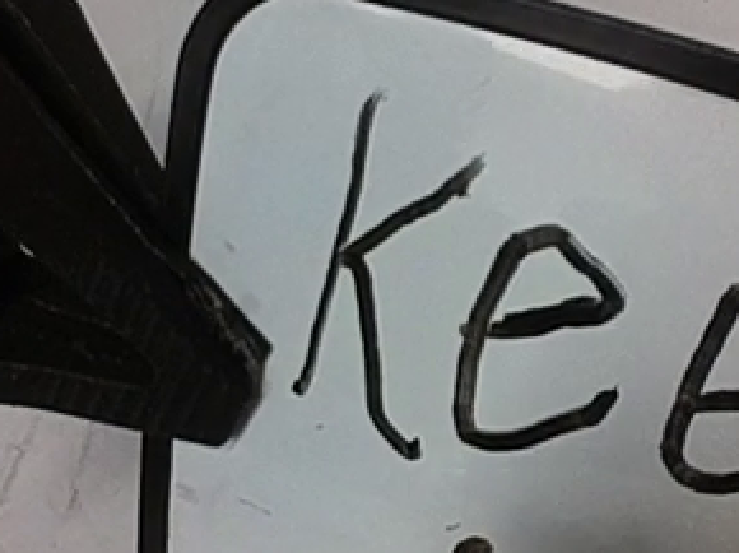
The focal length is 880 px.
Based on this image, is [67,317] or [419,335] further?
[67,317]

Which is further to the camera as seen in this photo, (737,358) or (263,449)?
(263,449)

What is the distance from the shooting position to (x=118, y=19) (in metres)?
0.485

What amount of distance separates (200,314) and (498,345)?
0.044 meters

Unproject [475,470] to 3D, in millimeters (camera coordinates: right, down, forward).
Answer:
(15, 28, 124)

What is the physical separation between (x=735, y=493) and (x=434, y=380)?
4.5cm

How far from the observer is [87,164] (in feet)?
0.410

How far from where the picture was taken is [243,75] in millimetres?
119

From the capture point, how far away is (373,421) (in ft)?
0.419

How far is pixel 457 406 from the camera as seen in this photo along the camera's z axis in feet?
0.399

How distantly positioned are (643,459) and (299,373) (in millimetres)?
51

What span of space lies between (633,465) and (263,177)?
65mm

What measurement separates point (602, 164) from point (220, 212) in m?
0.055

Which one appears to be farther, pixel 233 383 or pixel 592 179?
pixel 233 383

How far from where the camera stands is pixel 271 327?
130 millimetres

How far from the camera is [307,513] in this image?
138 mm

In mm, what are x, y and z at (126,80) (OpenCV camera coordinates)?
(-129, -103, 444)

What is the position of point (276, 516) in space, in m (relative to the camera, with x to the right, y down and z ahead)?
(-0.016, 0.039, 0.141)

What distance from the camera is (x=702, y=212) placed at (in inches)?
3.95

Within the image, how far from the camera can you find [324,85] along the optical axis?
11.4cm
